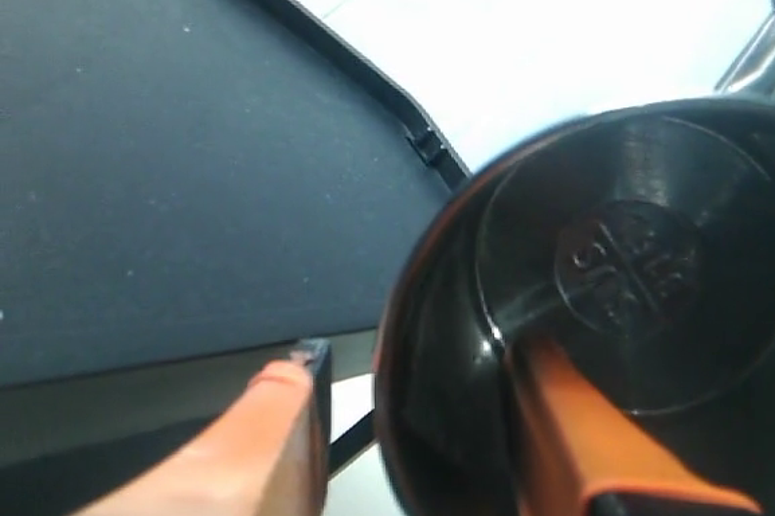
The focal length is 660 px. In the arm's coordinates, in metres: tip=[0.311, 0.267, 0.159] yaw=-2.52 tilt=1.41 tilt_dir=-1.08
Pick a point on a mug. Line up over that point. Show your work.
Mug: at (631, 264)
Where the gripper would land: (424, 387)
Gap right in the picture ≈ 0.021 m
Gap up in the picture ≈ 0.018 m
Picture right, in the arm's axes = (cos(yaw), sin(yaw)) = (cos(-2.52), sin(-2.52)) = (-0.813, -0.582)
Picture up, in the arm's axes = (-sin(yaw), cos(yaw)) = (0.582, -0.813)
Move = gap right × picture right + gap up × picture up = 0.021 × (-0.813, -0.582) + 0.018 × (0.582, -0.813) = (-0.007, -0.027) m
New position = tip + move = (0.311, 0.267) + (-0.007, -0.027) = (0.304, 0.240) m
Distance to move = √((-0.007)² + (-0.027)²) = 0.028 m
Lined up before the move (within 0.02 m)? 0.028 ≥ 0.02, so no
